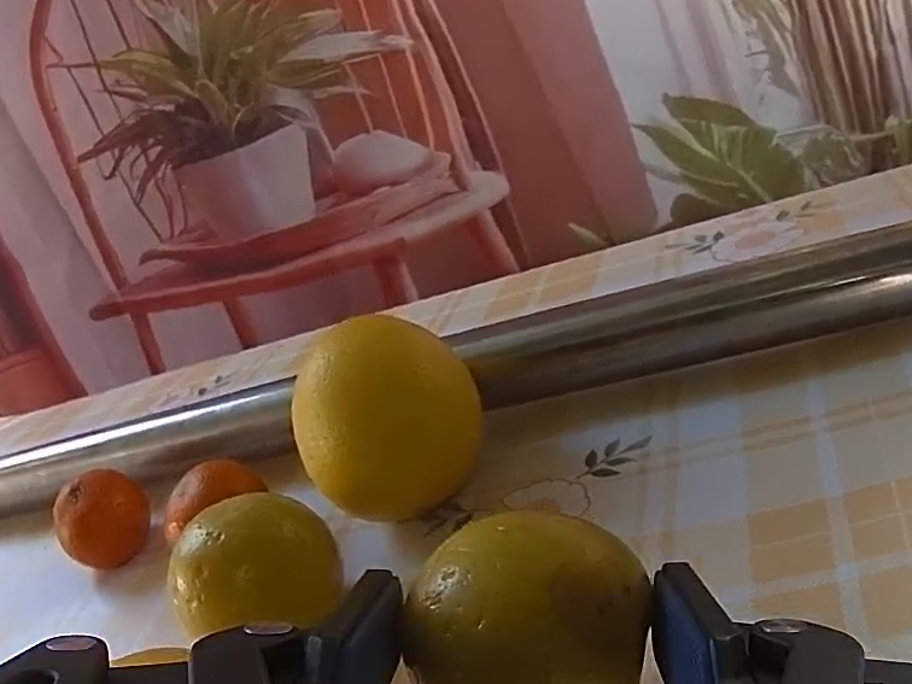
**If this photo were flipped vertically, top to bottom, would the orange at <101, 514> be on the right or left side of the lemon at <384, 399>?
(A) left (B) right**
A

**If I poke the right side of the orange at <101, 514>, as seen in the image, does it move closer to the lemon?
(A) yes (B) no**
B

